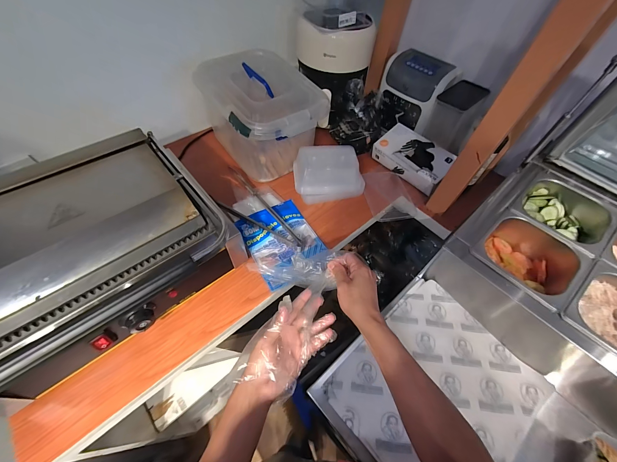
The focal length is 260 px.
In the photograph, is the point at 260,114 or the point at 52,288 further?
the point at 260,114

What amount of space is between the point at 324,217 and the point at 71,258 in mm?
490

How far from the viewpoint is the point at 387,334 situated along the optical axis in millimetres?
383

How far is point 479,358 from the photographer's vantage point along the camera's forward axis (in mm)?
550

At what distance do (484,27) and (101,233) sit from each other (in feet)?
3.063

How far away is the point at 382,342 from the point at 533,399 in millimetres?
398

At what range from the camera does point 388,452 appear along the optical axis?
458 mm

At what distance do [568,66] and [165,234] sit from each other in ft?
2.617

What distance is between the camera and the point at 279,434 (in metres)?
1.144

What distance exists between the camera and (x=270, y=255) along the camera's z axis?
1.958 ft

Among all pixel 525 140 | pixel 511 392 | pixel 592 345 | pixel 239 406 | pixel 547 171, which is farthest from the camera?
pixel 525 140

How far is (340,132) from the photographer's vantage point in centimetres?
77.0

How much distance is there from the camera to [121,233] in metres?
0.404

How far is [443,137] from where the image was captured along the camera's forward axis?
0.758 metres

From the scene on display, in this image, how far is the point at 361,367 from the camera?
1.739ft

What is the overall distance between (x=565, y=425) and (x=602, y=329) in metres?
0.198

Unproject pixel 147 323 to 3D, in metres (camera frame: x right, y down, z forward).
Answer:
(-0.275, 0.158, 0.444)

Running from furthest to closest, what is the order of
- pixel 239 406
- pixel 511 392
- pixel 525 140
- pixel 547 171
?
pixel 525 140 > pixel 547 171 > pixel 511 392 > pixel 239 406

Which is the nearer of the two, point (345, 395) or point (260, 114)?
point (345, 395)

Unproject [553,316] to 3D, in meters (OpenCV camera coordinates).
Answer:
(0.443, 0.155, 0.469)

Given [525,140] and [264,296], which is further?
[525,140]

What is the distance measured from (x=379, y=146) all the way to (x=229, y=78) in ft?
1.422

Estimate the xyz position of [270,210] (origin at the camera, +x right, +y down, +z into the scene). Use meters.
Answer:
(-0.097, -0.051, 0.656)
